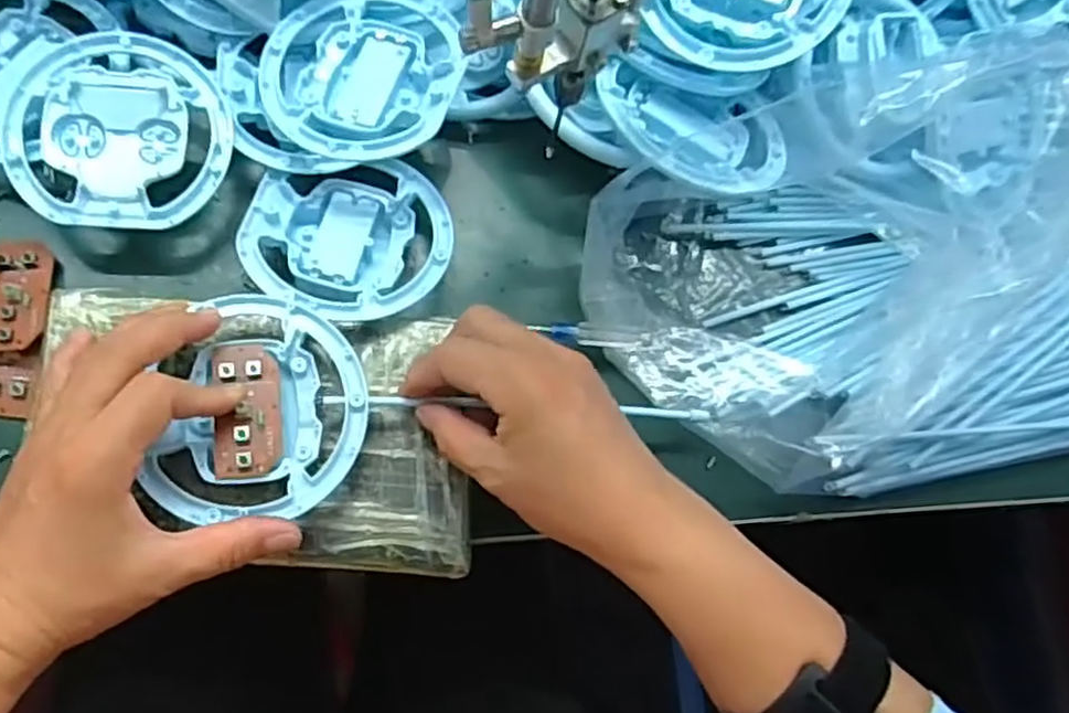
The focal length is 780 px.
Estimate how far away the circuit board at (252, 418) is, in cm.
34.7
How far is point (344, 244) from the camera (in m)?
0.384
